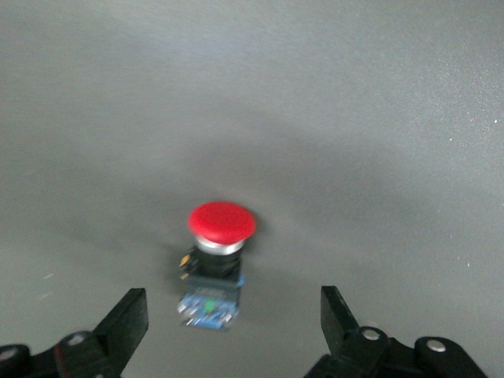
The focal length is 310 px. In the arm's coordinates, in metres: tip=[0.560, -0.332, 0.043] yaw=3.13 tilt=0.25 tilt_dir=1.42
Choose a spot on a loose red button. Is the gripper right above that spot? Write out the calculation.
Loose red button: pixel (218, 261)
Going straight down, the gripper lands at: (239, 278)
Error right in the picture ≈ -0.011 m
Error up in the picture ≈ 0.015 m
Picture right, in the arm's axes = (cos(yaw), sin(yaw)) = (cos(3.13), sin(3.13)) = (-1.000, 0.012)
Picture up, in the arm's axes = (-sin(yaw), cos(yaw)) = (-0.012, -1.000)
Move = error right × picture right + error up × picture up = -0.011 × (-1.000, 0.012) + 0.015 × (-0.012, -1.000) = (0.011, -0.015) m
Goal = tip + move = (0.560, -0.332) + (0.011, -0.015) = (0.571, -0.347) m
Distance to move = √(0.011² + (-0.015)²) = 0.019 m
Lined up (within 0.02 m)? 0.019 < 0.02, so yes
